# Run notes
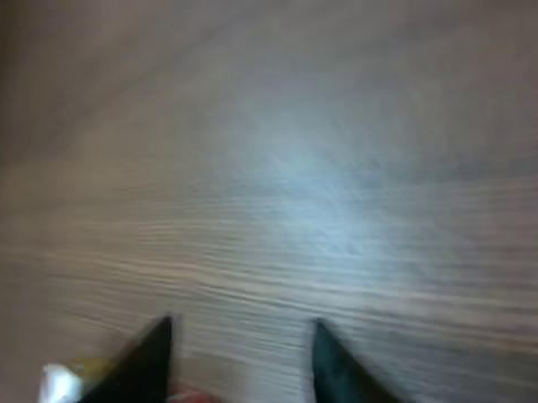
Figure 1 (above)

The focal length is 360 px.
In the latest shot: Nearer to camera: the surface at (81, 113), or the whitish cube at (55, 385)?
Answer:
the whitish cube at (55, 385)
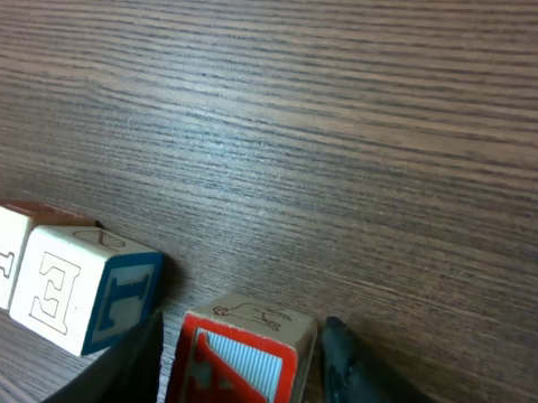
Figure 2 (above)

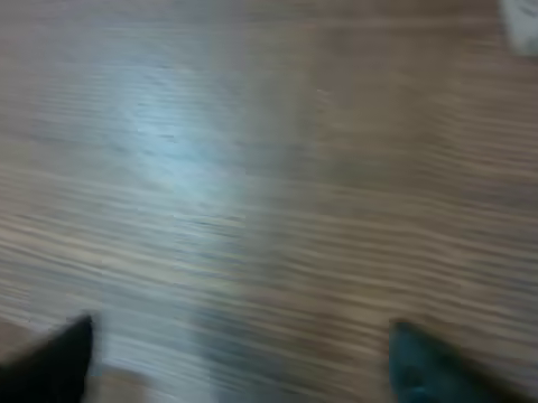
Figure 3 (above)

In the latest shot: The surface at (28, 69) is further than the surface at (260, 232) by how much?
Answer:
2.6 cm
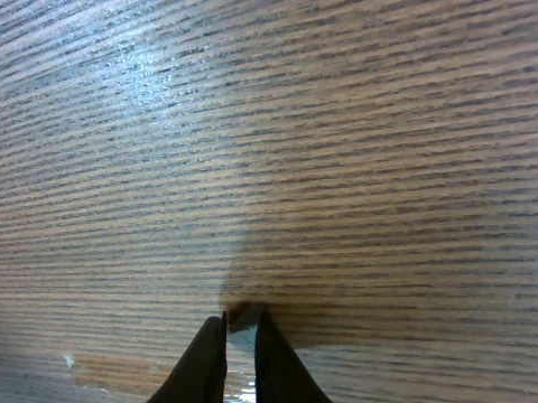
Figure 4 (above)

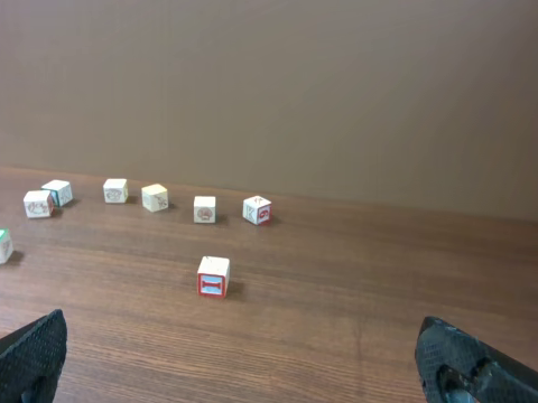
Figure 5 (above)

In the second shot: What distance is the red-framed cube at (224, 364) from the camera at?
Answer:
8.4 cm
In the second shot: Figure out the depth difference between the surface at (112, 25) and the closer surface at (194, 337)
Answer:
5.4 cm
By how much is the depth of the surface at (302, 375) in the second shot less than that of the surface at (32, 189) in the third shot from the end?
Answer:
5.3 cm
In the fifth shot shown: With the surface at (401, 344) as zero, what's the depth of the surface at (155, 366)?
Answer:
-5.0 cm
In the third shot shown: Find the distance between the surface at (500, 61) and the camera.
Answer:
11.1 cm
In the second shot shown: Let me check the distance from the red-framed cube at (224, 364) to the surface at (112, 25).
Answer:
13.3 cm
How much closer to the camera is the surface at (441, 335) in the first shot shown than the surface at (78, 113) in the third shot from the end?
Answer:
2.6 cm
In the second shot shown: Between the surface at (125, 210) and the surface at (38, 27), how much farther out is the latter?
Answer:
2.0 cm
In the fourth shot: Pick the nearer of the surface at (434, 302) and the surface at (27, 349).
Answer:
the surface at (434, 302)
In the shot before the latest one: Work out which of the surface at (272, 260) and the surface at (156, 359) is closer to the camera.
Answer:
the surface at (272, 260)
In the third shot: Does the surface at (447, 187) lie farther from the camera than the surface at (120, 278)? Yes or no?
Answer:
no
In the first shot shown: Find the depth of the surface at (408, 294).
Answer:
12.3 cm
